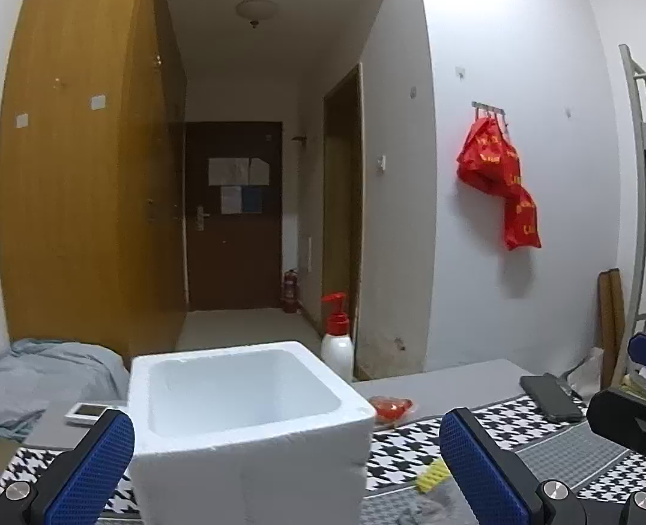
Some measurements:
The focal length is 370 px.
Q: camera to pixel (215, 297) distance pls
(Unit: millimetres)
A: 3825 mm
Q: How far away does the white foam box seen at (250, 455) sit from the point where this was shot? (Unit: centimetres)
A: 20.6 cm
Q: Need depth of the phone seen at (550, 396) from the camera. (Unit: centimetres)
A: 53.4 cm
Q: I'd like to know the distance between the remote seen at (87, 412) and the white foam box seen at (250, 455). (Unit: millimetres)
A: 396 mm
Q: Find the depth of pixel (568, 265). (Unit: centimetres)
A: 174.8 cm
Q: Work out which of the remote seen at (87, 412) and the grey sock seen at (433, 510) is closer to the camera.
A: The grey sock
